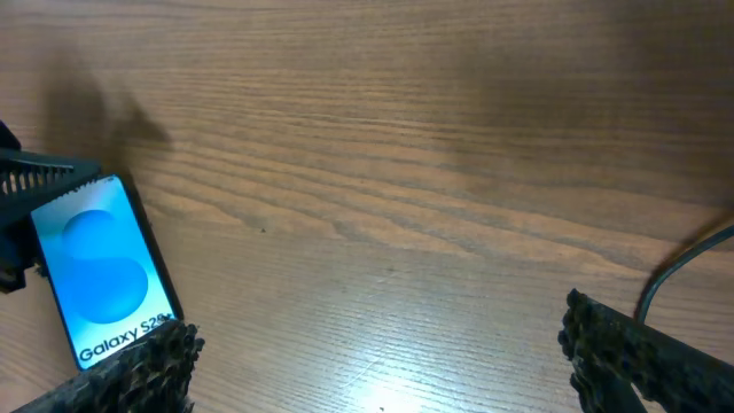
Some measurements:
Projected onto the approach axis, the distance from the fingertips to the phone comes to 0.184 metres.
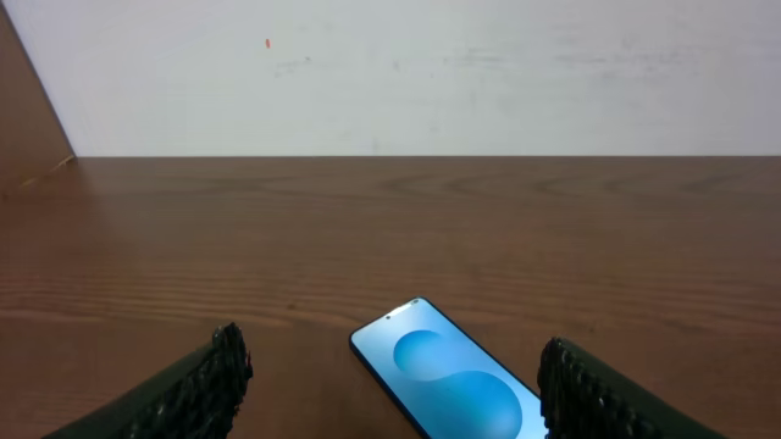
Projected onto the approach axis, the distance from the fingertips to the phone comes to 0.110 metres.
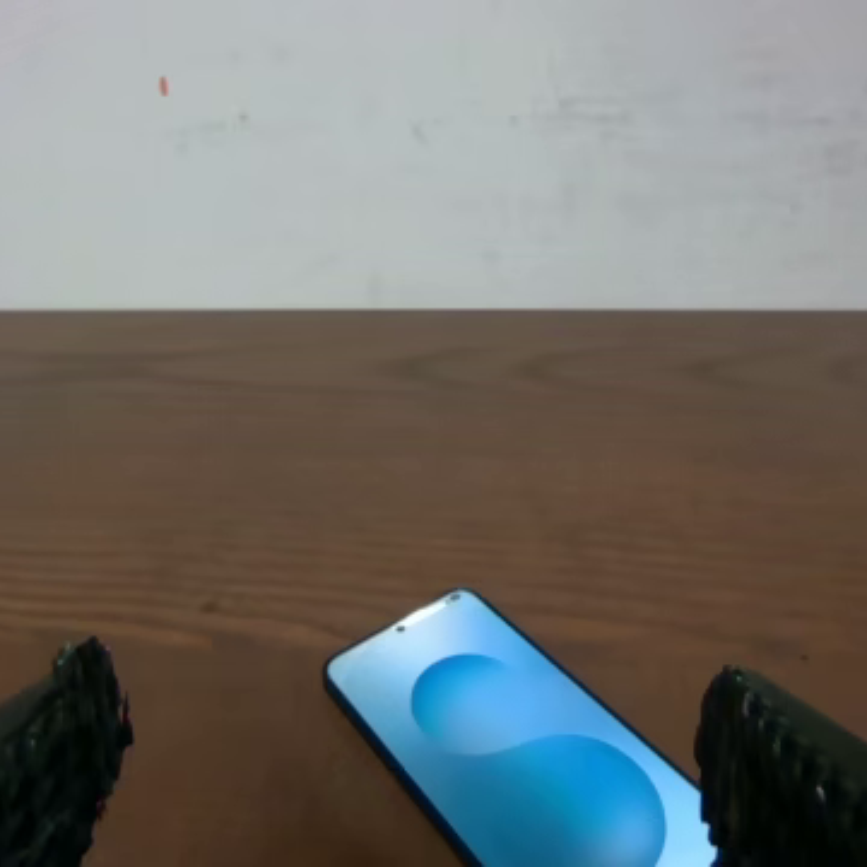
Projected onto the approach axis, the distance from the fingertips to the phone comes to 0.112 metres.
